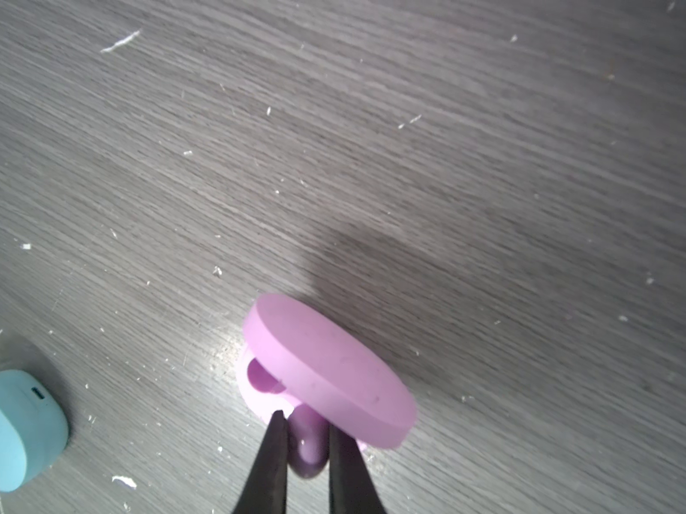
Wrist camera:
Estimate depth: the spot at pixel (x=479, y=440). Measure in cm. Approximately 12 cm.
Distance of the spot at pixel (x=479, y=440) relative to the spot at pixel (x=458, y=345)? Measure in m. It comes to 0.04 m.
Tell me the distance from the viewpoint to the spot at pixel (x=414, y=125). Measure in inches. Maybe 5 in.
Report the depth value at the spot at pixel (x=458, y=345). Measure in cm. I'd estimate 12 cm.
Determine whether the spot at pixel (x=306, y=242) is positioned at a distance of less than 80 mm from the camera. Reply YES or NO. NO
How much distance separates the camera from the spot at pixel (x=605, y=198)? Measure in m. About 0.11 m.
